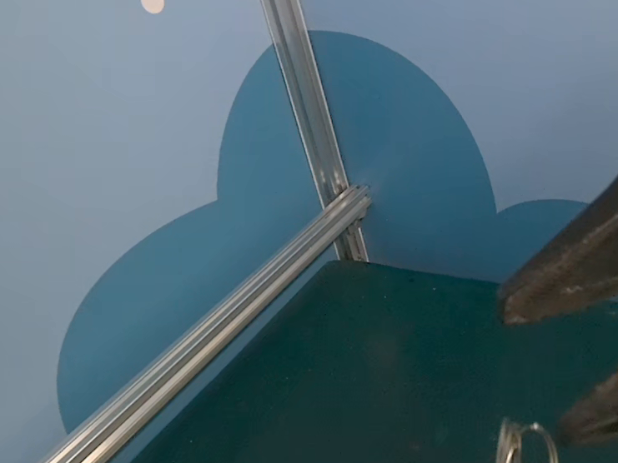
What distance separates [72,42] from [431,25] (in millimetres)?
342

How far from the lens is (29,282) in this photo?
59.3cm

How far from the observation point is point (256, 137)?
738mm

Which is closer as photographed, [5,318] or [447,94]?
[5,318]

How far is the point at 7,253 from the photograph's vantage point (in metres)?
0.58

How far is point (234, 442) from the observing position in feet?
2.15

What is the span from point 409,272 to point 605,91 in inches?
14.22

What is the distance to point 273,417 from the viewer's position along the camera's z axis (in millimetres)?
661

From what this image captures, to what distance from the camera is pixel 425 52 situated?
0.65 metres

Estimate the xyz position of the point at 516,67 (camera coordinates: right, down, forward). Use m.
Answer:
(0.227, -0.169, 0.580)

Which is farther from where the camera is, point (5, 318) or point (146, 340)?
point (146, 340)

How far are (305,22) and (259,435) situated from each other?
17.78 inches

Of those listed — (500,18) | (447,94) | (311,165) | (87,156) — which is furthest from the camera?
(311,165)

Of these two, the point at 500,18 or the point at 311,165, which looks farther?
the point at 311,165

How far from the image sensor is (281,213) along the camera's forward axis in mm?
786

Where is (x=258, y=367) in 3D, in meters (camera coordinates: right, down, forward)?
(-0.048, 0.150, 0.736)

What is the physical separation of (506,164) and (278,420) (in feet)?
1.21

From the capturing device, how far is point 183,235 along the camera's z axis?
0.69 metres

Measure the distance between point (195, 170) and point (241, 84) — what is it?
0.11 meters

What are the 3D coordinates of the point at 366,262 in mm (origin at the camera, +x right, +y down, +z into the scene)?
(89, 44, 835)

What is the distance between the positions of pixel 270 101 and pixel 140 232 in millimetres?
210

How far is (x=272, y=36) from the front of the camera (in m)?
0.73

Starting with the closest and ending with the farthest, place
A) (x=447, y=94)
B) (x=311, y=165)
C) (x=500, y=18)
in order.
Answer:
1. (x=500, y=18)
2. (x=447, y=94)
3. (x=311, y=165)
